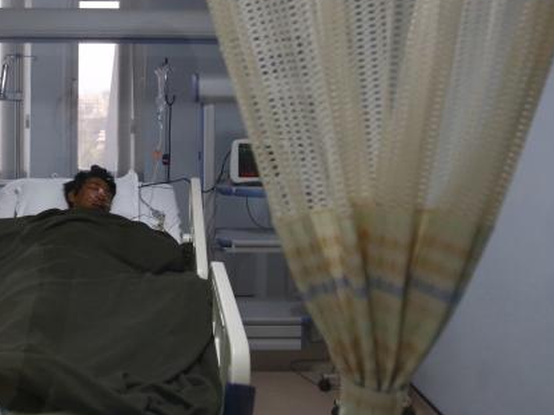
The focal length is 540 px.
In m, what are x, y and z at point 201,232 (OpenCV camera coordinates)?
(-0.32, 0.10, 2.29)

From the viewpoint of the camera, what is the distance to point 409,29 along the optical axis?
2.26ft

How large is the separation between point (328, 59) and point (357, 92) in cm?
5

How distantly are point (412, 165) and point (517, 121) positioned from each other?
139 millimetres

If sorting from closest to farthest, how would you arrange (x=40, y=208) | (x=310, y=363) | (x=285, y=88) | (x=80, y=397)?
(x=285, y=88), (x=80, y=397), (x=310, y=363), (x=40, y=208)

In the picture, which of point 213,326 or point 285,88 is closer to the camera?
point 285,88

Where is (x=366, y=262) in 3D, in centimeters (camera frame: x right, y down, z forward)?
(10, 6, 73)

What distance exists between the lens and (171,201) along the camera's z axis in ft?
8.45

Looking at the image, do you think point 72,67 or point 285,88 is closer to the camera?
point 285,88

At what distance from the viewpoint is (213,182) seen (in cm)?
252

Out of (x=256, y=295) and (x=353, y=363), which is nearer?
(x=353, y=363)

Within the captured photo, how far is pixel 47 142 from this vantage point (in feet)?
7.76

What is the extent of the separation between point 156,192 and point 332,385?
1866 mm

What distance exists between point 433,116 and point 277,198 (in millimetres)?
207

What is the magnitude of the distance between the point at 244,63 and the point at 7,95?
1623 mm

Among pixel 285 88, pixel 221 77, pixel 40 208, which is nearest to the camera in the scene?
pixel 285 88

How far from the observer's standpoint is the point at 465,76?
72cm

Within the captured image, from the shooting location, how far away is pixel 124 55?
7.74ft

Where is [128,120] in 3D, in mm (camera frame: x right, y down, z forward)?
(-712, -416, 2501)

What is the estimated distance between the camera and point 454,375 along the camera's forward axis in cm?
191

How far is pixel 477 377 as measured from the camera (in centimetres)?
185

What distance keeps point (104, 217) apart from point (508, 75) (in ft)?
5.92

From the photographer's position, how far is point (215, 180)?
8.25ft
